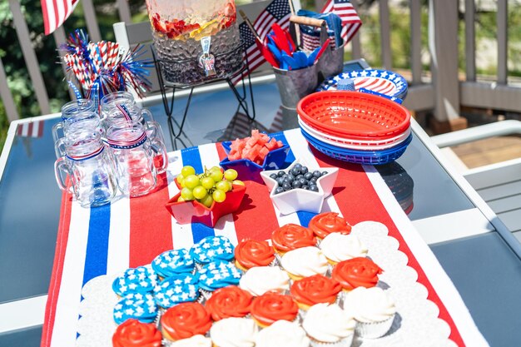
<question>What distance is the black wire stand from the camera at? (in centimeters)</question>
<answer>Around 216cm.</answer>
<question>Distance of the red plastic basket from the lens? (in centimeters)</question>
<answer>Maybe 216cm.</answer>
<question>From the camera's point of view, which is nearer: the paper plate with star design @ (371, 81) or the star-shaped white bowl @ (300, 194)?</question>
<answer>I'd say the star-shaped white bowl.</answer>
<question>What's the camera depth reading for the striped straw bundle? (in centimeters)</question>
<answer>Estimated at 212cm.</answer>
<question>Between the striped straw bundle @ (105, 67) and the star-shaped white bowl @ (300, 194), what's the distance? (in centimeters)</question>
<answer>Roughly 53cm.</answer>
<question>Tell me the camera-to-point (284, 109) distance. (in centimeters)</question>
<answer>It's about 232cm away.</answer>
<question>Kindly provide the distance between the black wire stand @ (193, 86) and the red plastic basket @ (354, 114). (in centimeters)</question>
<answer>Approximately 34cm.</answer>
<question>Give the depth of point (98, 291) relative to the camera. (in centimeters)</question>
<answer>175cm.</answer>
